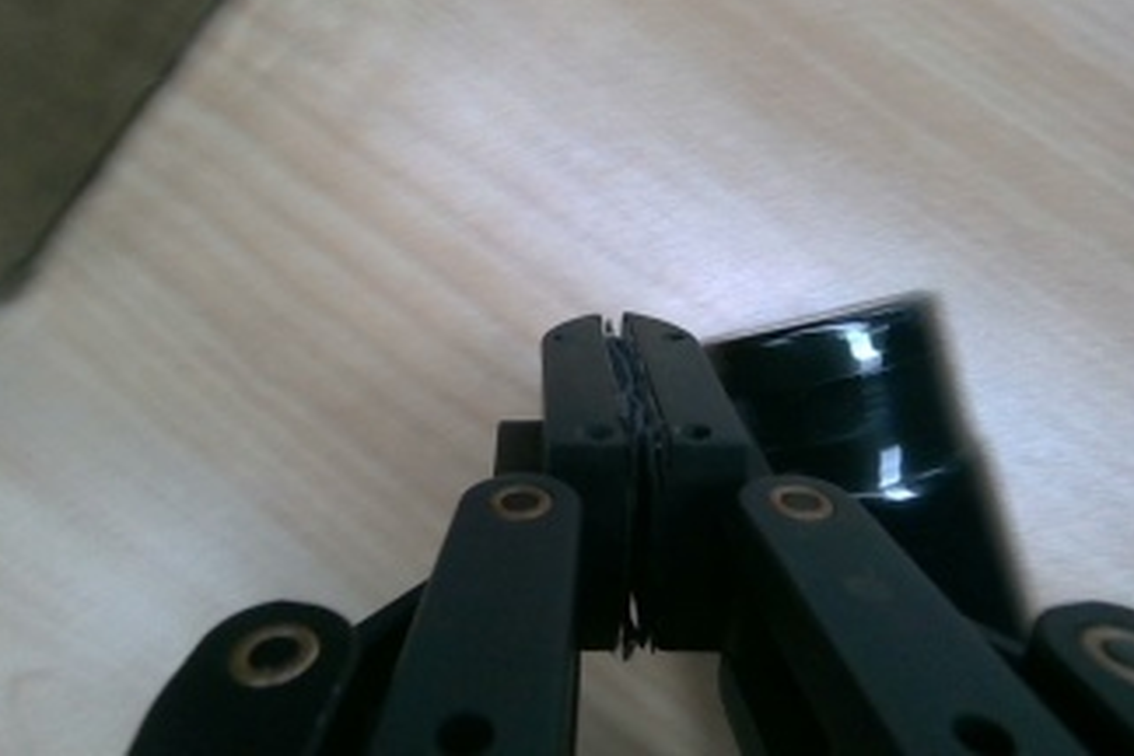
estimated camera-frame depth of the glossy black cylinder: 0.131 m.
